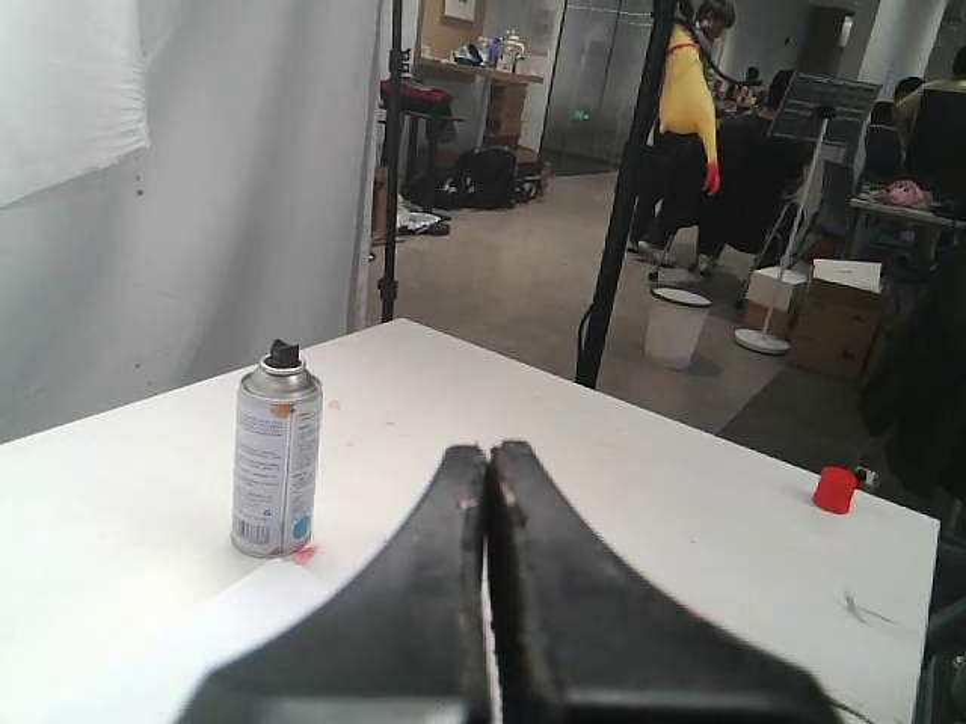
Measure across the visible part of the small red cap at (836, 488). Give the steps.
Real span ≈ 4.6 cm
Edge pixels: (828, 511), (844, 469)
Span in the image = √((844 − 828)² + (511 − 469)²) = 45 px
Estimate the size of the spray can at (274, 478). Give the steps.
Real span ≈ 16.3 cm
Edge pixels: (270, 556), (283, 342)
Span in the image = √((283 − 270)² + (556 − 342)²) = 214 px
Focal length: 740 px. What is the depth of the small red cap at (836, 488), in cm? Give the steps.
Depth = focal length × real span / span in the image = 740 × 4.6 / 45 = 75.6 cm
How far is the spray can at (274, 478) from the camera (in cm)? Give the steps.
Depth = focal length × real span / span in the image = 740 × 16.3 / 214 = 56.4 cm
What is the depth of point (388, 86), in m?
1.38
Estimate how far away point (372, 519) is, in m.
0.63
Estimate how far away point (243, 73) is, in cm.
109.3
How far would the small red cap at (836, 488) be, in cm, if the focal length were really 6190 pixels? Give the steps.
Depth = focal length × real span / span in the image = 6190 × 4.6 / 45 = 632.8 cm
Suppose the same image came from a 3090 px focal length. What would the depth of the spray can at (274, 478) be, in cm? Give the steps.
Depth = focal length × real span / span in the image = 3090 × 16.3 / 214 = 235.4 cm
